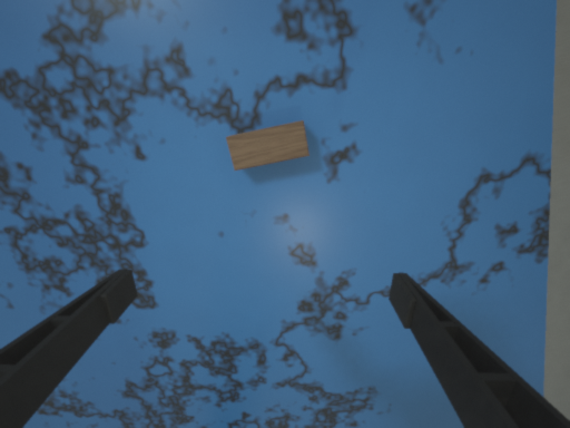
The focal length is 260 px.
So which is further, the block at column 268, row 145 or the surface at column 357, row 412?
the surface at column 357, row 412

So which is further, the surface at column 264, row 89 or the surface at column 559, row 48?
the surface at column 559, row 48

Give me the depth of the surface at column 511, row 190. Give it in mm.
approximately 236 millimeters

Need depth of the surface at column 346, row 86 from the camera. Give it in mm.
approximately 207 millimeters

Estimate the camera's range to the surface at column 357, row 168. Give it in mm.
approximately 229 millimeters

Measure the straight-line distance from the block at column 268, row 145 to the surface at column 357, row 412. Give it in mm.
approximately 347 millimeters

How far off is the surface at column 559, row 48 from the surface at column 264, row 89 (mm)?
approximately 1435 millimeters

